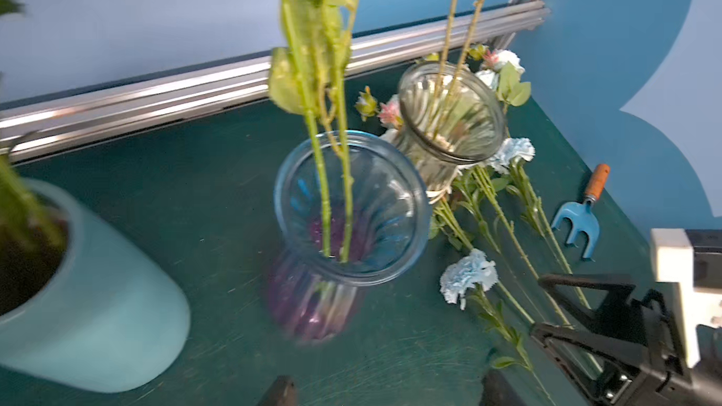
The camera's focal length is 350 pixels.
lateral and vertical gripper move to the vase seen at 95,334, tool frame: Left: 6 in / down: 3 in
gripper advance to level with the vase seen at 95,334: 3 in
